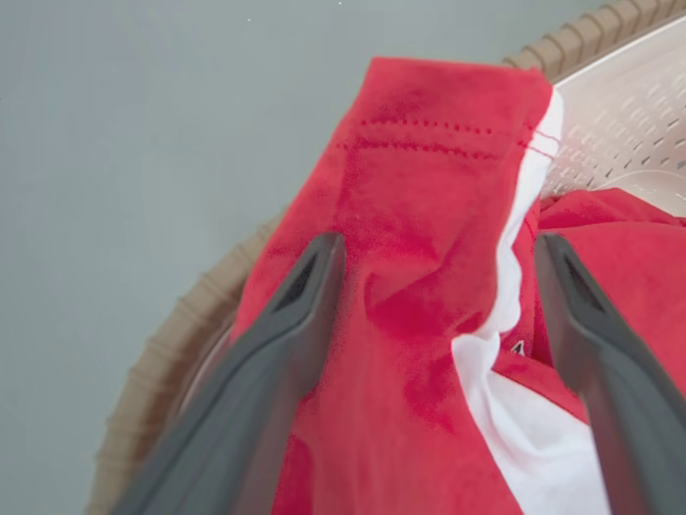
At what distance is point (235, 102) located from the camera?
268mm

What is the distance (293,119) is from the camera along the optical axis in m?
0.269

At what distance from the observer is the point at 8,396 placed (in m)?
0.227

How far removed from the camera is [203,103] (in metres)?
0.266

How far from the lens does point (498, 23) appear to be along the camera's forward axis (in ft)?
0.908

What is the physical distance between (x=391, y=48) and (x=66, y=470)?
0.875 ft

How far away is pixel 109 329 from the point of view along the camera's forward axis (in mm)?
235

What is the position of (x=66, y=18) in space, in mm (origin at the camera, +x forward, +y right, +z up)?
(272, -149, 130)

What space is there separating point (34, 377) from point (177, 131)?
129mm

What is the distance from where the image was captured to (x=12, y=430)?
225mm

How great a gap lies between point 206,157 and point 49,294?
9.4 centimetres

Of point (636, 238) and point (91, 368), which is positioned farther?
point (91, 368)

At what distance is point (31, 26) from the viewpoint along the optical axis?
26.9cm

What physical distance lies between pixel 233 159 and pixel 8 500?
0.175m

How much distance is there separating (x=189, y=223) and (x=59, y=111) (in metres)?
0.090

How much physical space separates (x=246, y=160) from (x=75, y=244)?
8.7cm

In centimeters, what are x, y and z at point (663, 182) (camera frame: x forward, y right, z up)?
(22.7, 16.8, 3.9)

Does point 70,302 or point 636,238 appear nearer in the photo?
point 636,238

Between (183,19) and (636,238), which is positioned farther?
(183,19)

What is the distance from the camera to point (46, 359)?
231 millimetres

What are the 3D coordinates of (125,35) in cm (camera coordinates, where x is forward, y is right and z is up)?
(27.2, -11.8, 12.1)
